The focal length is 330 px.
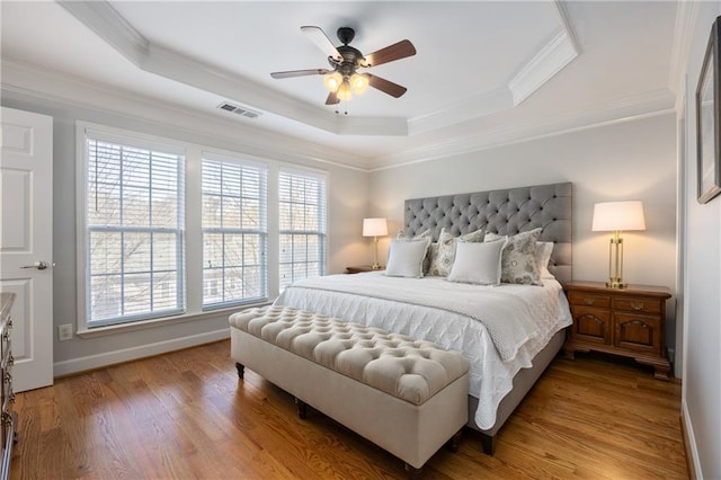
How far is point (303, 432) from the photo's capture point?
2002 mm

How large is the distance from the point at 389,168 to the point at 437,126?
1.38 m

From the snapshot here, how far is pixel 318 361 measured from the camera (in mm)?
1946

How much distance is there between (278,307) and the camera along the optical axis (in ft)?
9.82

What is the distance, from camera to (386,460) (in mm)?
1749

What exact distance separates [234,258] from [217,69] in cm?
203

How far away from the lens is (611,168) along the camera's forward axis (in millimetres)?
3264

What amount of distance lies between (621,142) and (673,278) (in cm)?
135

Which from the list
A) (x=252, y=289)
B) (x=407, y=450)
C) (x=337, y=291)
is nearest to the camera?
(x=407, y=450)

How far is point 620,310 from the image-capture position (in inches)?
113

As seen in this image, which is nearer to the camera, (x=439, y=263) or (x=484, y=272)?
(x=484, y=272)

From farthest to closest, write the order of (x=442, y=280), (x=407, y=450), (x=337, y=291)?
(x=442, y=280) → (x=337, y=291) → (x=407, y=450)

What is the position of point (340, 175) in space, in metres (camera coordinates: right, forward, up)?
(-0.31, 5.12, 1.01)

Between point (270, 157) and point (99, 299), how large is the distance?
93.4 inches

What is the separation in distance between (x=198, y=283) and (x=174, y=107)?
1.84m

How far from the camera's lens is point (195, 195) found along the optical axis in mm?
3574

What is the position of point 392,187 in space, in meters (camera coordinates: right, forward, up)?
(0.51, 5.20, 0.83)

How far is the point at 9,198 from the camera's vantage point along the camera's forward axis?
2436mm

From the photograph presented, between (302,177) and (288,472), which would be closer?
(288,472)

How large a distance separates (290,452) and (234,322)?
1.19 metres

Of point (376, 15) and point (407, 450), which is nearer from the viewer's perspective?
point (407, 450)

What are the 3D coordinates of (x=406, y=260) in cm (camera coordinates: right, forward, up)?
(49, 354, -22)

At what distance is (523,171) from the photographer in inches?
150
